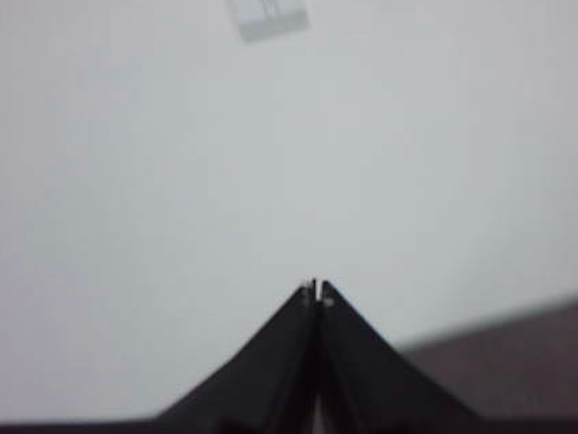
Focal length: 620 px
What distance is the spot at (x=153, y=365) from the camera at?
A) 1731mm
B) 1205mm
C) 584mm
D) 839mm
D) 839mm
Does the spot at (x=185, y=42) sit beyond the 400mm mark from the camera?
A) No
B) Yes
B) Yes
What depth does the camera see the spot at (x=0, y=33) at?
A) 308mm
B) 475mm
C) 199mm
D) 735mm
D) 735mm
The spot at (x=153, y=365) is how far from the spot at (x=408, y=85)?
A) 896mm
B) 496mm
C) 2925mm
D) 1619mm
B) 496mm
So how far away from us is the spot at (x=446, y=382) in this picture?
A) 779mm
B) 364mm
A) 779mm
